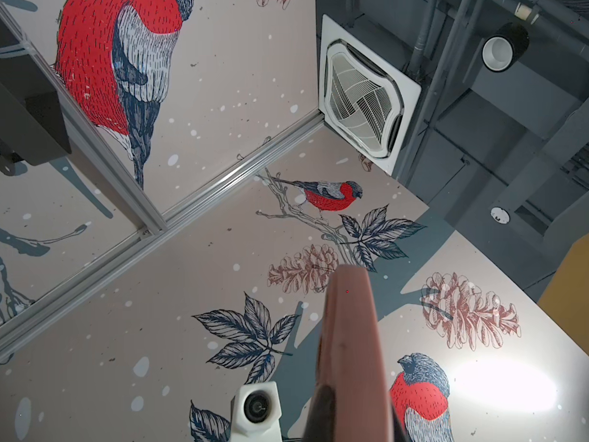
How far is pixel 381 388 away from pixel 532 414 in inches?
31.80

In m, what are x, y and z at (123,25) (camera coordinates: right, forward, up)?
(-0.251, 0.540, 0.277)

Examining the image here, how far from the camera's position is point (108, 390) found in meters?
0.706

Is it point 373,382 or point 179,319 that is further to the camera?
point 179,319

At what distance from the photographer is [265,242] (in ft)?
2.683

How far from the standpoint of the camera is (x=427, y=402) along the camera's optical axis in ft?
2.078

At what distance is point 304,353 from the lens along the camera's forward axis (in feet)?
2.276

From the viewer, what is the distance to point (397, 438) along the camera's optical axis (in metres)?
0.069

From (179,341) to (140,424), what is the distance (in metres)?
0.143

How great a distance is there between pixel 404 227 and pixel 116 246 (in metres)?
0.671

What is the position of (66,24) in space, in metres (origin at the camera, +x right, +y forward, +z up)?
(-0.301, 0.497, 0.249)

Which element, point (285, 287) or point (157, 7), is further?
point (285, 287)

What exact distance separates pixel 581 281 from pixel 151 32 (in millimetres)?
1697

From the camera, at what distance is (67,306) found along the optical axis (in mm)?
787

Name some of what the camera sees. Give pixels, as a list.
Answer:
- pink phone case (353,358)

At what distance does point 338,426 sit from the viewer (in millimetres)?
66

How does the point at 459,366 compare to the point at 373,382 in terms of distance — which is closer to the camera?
the point at 373,382

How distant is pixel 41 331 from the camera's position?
2.535ft
